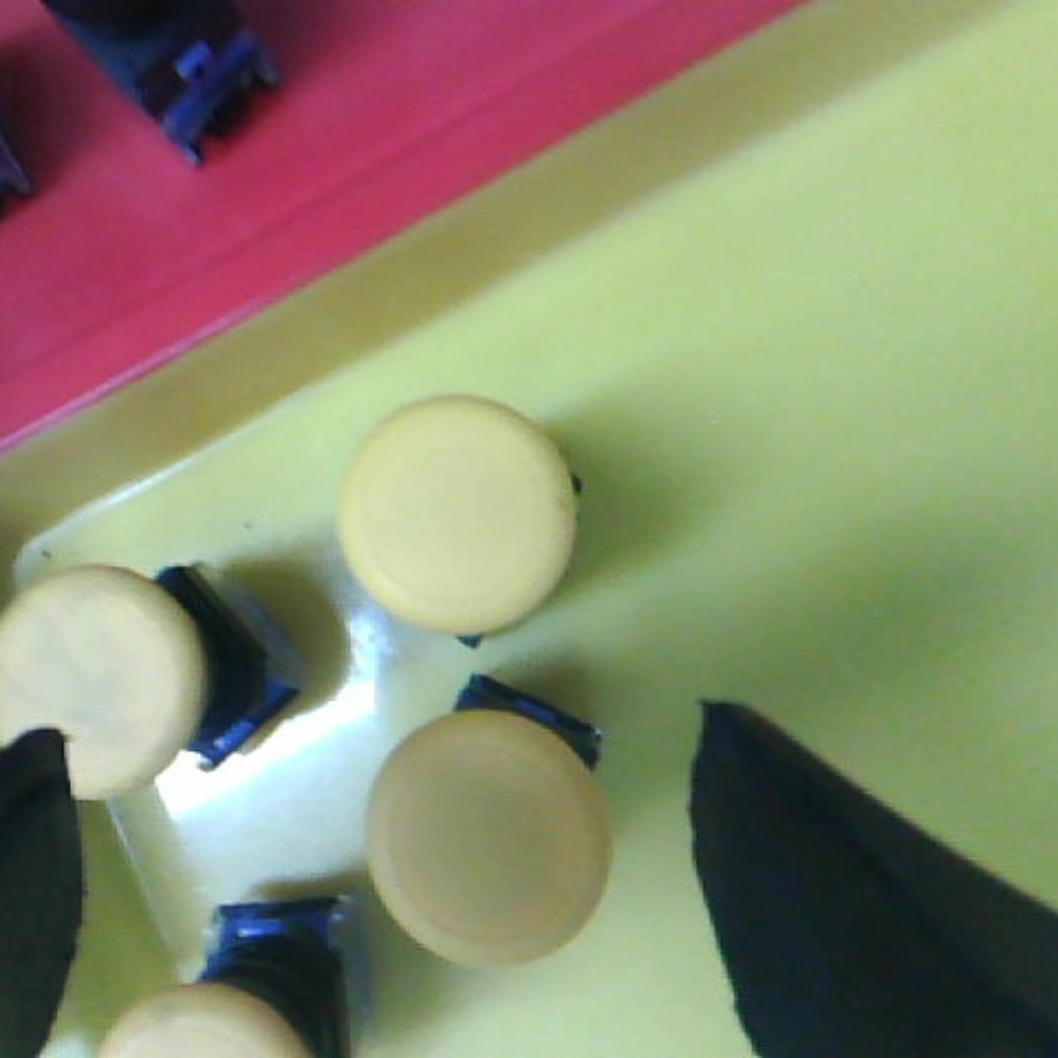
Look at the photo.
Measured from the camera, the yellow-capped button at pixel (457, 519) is 17.2 cm away.
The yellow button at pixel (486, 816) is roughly 3.7 cm across.
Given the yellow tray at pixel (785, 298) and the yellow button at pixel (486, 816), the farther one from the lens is the yellow tray.
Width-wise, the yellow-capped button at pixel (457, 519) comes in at 3.8 cm.
